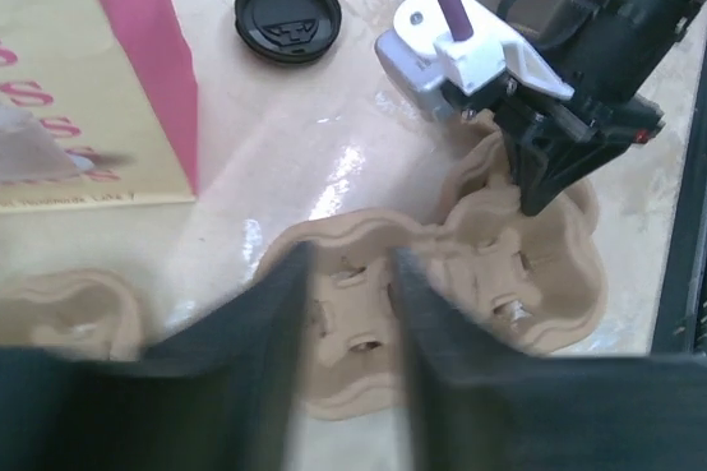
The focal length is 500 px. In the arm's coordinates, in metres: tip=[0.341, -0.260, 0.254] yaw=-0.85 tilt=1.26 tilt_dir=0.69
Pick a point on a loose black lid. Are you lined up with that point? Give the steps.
Loose black lid: pixel (289, 15)
Spot straight below the gripper: (332, 320)
Error right in the image ~ -0.048 m
Error up in the image ~ 0.271 m
Image right, in the arm's axes = (cos(yaw), sin(yaw)) = (cos(-0.85), sin(-0.85)) = (0.660, -0.751)
Image up, in the arm's axes = (-sin(yaw), cos(yaw)) = (0.751, 0.660)
Move = error right * image right + error up * image up = -0.048 * (0.660, -0.751) + 0.271 * (0.751, 0.660) = (0.172, 0.215) m
New position = tip + move = (0.341, -0.260) + (0.172, 0.215) = (0.513, -0.045) m
Distance to move = sqrt(0.172**2 + 0.215**2) = 0.275 m
Lined up (within 0.02 m)? 0.275 >= 0.02, so no
